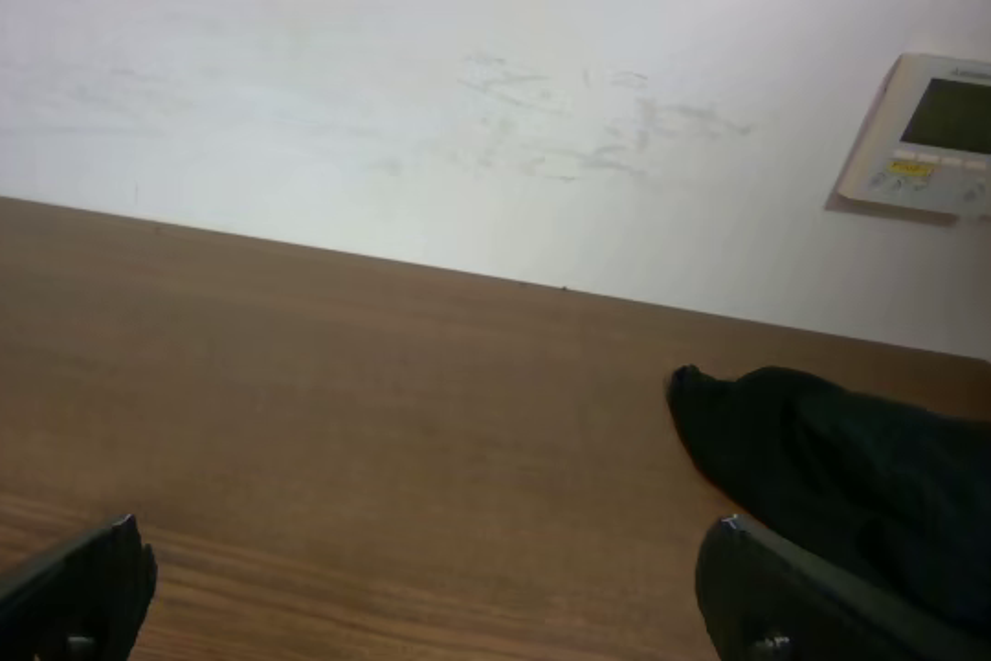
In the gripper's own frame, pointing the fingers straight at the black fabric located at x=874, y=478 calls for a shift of 28.9 centimetres right and 17.4 centimetres down.
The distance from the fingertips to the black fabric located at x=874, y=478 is 41.2 centimetres.
